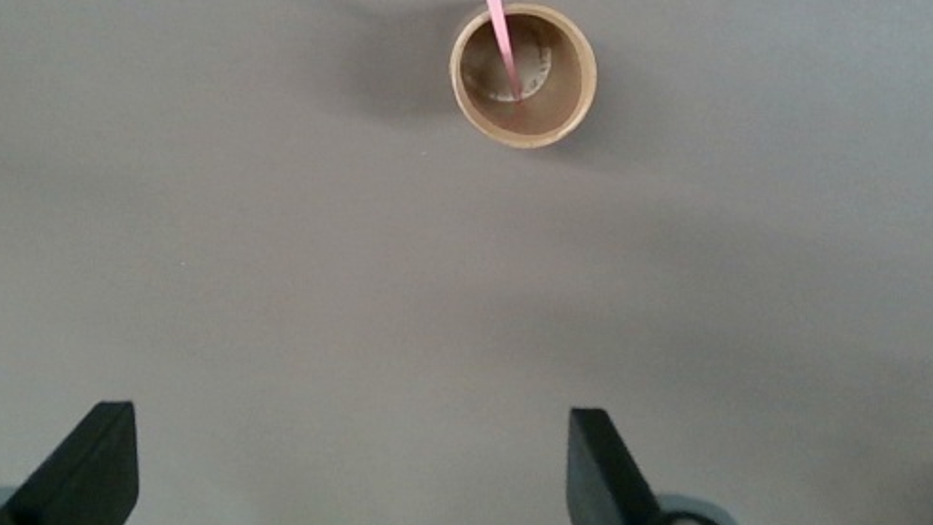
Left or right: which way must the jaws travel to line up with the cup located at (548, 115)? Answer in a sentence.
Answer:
The side of the gripper that the cup located at (548, 115) is on is the right.
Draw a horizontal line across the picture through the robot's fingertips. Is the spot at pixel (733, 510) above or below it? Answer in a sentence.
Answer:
The spot at pixel (733, 510) appears below the robot's fingertips in the picture.
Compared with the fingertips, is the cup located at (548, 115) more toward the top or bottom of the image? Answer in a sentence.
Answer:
The cup located at (548, 115) is closer to the top edge than the fingertips.
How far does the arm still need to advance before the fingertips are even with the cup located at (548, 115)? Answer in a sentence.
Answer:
The gripper's remaining advance to be level with the cup located at (548, 115) is 30.4 centimetres.
